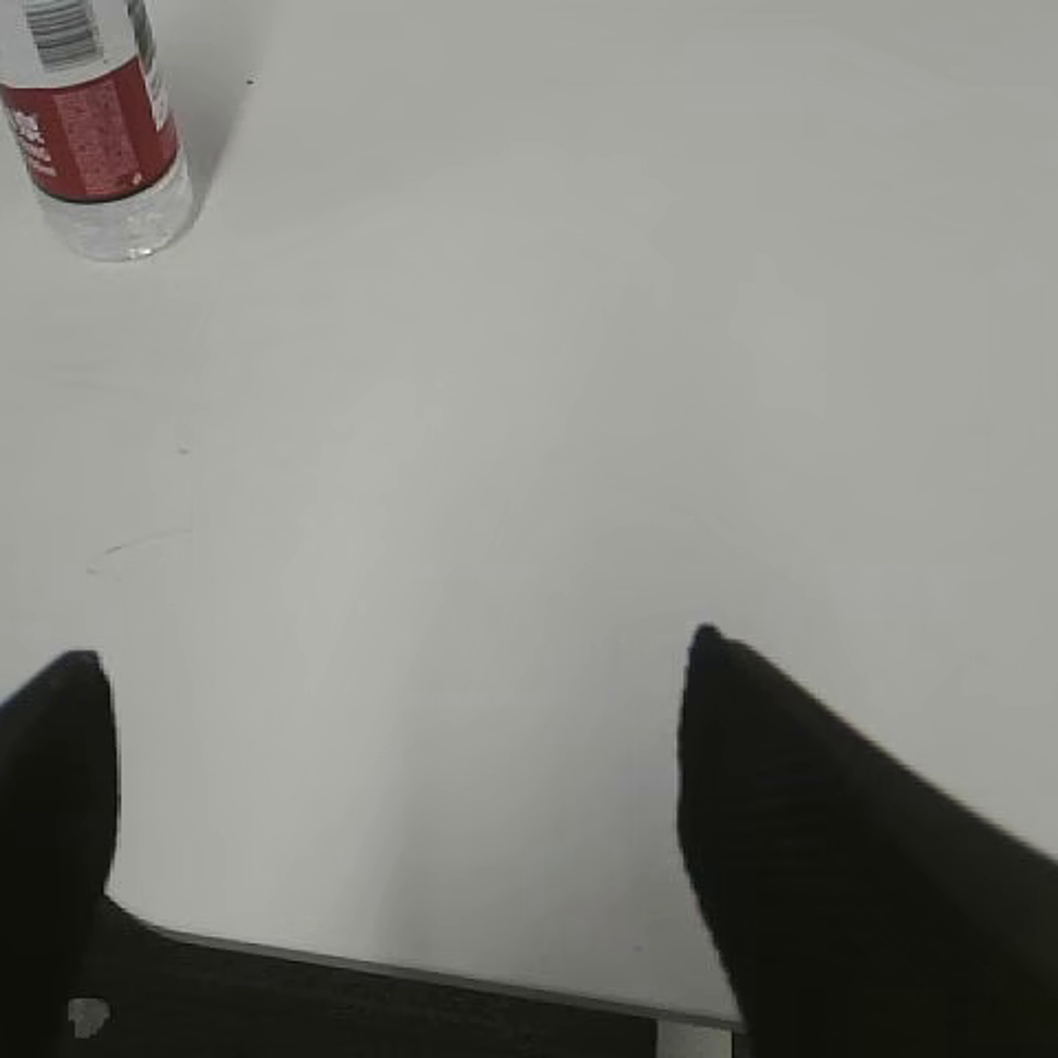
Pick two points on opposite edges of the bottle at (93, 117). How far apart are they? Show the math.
Real size ≈ 6.0 cm
Opposite edges: (14, 139), (169, 97)
Size in the image = √((169 - 14)² + (139 - 97)²) = 161 px
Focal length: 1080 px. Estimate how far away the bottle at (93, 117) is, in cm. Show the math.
Distance = focal length × real size / size in the image = 1080 × 6.0 / 161 = 40.2 cm
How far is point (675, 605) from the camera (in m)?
0.355
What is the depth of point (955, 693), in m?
0.335
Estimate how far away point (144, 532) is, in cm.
37.9
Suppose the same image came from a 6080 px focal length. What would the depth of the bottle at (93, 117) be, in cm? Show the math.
Distance = focal length × real size / size in the image = 6080 × 6.0 / 161 = 226.6 cm
